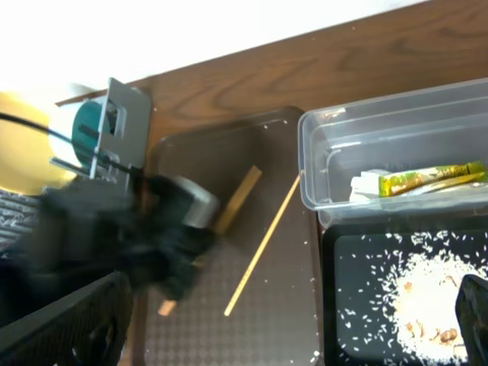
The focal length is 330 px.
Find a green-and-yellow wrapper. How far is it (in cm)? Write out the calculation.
Position in the image: (402, 182)
Endpoints: (380, 187), (484, 166)
Span in pixels = sqrt((484 - 380)^2 + (187 - 166)^2) = 106 px
Physical span ≈ 12.9 cm
Distance = focal length * physical span / span in pixels = 330 * 12.9 / 106 = 40.2 cm
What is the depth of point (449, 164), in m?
0.447
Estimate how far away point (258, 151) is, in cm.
55.0
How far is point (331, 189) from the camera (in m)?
0.484
